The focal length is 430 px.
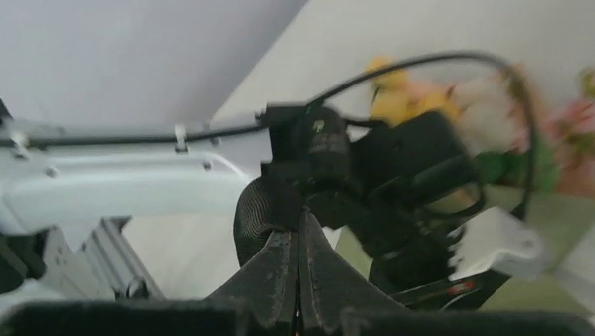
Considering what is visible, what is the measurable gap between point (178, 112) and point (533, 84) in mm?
606

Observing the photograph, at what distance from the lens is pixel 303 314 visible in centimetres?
7.0

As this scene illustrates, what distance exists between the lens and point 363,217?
31.8cm

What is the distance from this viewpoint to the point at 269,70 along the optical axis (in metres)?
0.782

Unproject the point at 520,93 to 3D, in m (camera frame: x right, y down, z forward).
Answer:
(0.258, -0.086, 0.490)

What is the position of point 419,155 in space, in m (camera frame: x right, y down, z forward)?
(0.089, -0.009, 0.311)

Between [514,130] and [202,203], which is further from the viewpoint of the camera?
[514,130]

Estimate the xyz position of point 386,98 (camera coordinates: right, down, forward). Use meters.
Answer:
(0.109, -0.084, 0.522)

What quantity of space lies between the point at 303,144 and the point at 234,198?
0.058 metres

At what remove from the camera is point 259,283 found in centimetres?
8.5

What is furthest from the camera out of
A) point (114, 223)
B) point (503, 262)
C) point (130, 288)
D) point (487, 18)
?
point (114, 223)

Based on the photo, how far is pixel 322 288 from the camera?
82 millimetres

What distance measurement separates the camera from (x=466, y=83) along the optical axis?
0.522m

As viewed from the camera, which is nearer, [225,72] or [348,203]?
[348,203]

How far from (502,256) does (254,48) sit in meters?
0.676

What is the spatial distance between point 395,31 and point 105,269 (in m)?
0.632

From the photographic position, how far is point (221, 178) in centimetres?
27.2

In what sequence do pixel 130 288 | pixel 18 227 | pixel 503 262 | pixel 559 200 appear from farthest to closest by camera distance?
pixel 130 288, pixel 559 200, pixel 503 262, pixel 18 227

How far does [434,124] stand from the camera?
1.032 ft

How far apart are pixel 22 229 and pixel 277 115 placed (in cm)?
18.2

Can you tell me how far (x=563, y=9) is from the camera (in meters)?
0.537

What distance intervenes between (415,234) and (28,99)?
619 mm
